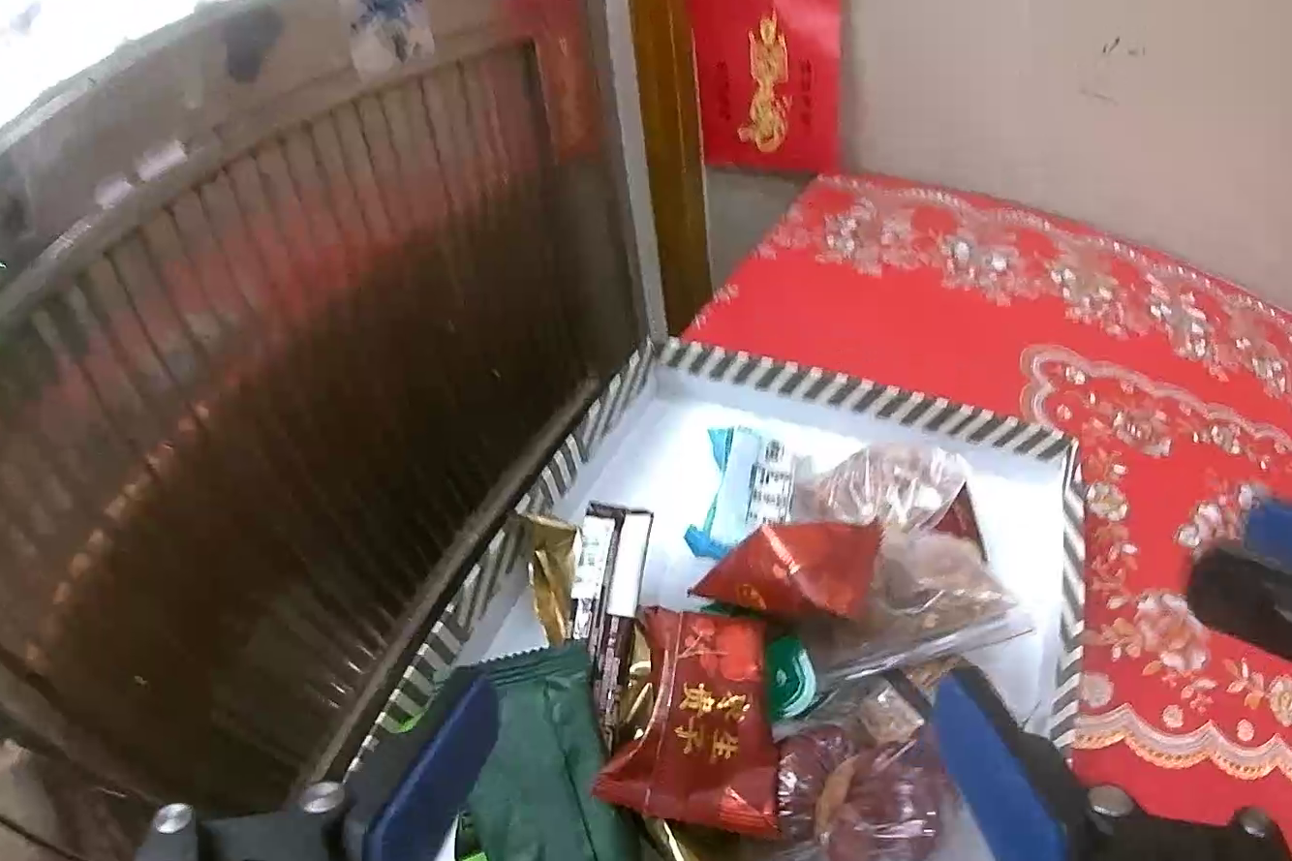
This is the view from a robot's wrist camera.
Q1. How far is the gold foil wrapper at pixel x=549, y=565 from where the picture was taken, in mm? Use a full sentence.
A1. The depth of the gold foil wrapper at pixel x=549, y=565 is 230 millimetres.

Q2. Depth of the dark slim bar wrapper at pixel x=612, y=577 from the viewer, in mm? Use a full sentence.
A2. Looking through the camera, the dark slim bar wrapper at pixel x=612, y=577 is about 209 millimetres away.

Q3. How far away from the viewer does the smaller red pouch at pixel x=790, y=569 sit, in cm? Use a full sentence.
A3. Along the camera's viewing axis, the smaller red pouch at pixel x=790, y=569 is 17.5 centimetres out.

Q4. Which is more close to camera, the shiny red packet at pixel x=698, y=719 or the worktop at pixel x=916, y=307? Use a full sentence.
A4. Depth-wise, of the shiny red packet at pixel x=698, y=719 and the worktop at pixel x=916, y=307, the nearer is the shiny red packet.

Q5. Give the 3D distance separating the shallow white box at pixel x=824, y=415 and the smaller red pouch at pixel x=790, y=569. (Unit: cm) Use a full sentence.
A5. The vector from the shallow white box at pixel x=824, y=415 to the smaller red pouch at pixel x=790, y=569 has a length of 14.0 centimetres.

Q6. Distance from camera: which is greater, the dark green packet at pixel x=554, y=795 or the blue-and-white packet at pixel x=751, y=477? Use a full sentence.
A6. In terms of distance to the camera, between the dark green packet at pixel x=554, y=795 and the blue-and-white packet at pixel x=751, y=477 the larger belongs to the blue-and-white packet.

